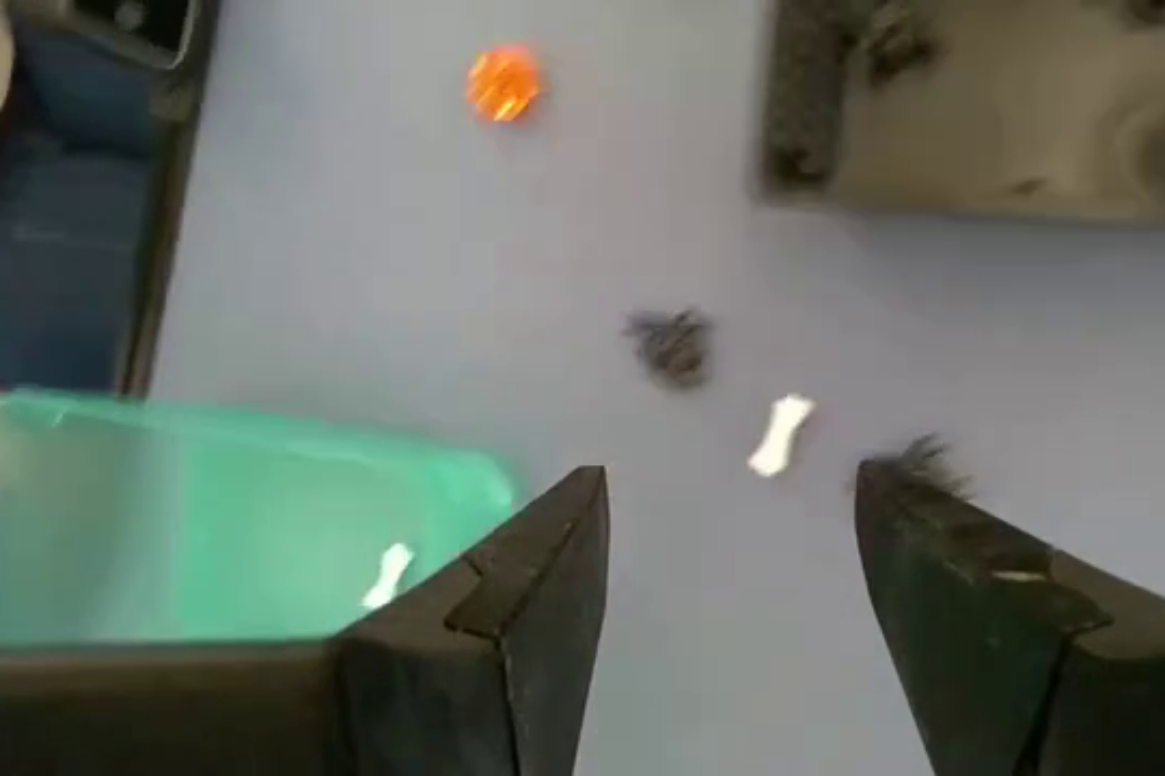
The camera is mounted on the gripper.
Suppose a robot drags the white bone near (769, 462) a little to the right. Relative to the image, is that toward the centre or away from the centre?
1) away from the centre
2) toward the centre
1)
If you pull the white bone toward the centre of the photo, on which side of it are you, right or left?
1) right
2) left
2)
